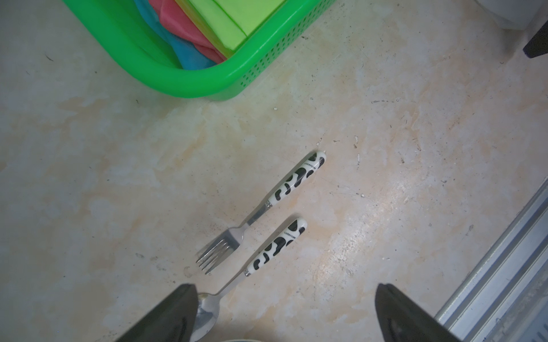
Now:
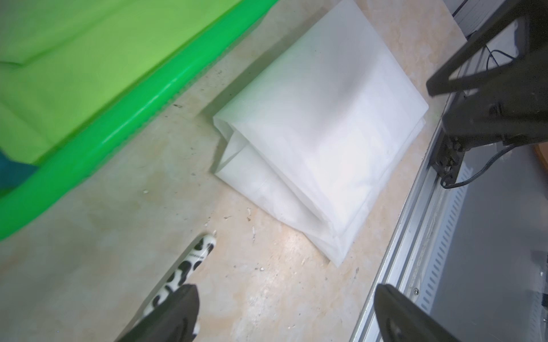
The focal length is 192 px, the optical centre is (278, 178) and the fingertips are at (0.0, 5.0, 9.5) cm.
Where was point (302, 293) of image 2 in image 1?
[401, 231]
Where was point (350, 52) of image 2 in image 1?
out of view
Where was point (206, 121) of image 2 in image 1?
[326, 52]
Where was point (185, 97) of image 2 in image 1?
[311, 29]
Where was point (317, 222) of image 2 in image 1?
[428, 162]
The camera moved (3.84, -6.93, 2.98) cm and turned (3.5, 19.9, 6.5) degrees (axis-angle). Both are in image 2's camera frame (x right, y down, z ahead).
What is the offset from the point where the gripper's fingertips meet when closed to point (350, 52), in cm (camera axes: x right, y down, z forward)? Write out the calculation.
Same point in image 1: out of view, so can't triangulate
Estimated depth ≈ 24.1 cm
Right of the camera ≈ 9.0 cm
Down from the camera ≈ -15.0 cm
Offset = (right, down, depth) - fingertips = (9.0, -15.0, 24.1) - (0.0, 5.0, 9.5) = (9.0, -20.0, 14.6) cm
Would closing now pinch that exact spot? no
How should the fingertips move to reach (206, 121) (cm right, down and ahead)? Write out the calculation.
Same point in image 1: (326, 52)
Lens distortion: small, but non-square pixels can throw off triangulation
Estimated depth ≈ 21.0 cm
Right of the camera ≈ -8.0 cm
Down from the camera ≈ -5.8 cm
Offset = (right, down, depth) - fingertips = (-8.0, -5.8, 21.0) - (0.0, 5.0, 9.5) = (-8.0, -10.8, 11.5) cm
Would closing now pinch that exact spot? no
